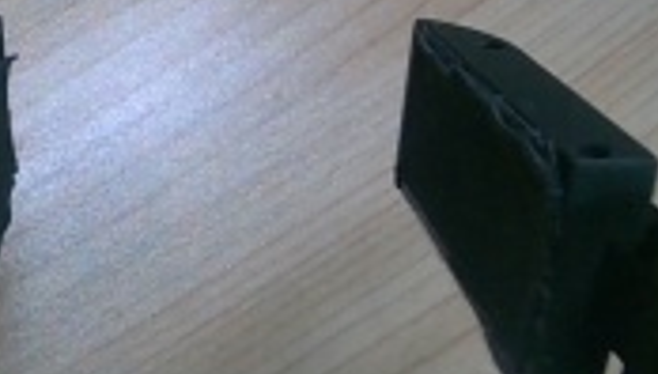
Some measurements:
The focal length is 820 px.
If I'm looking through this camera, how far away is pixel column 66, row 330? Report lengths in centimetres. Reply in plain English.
Close to 12.4 centimetres.
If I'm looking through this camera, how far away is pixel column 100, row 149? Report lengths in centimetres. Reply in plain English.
Close to 13.5 centimetres.
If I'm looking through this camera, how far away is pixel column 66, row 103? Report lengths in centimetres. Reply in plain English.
Close to 13.5 centimetres.
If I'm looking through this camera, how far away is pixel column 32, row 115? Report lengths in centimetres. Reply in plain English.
Close to 13.2 centimetres.
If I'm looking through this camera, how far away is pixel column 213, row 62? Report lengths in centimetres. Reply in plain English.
Close to 14.8 centimetres.
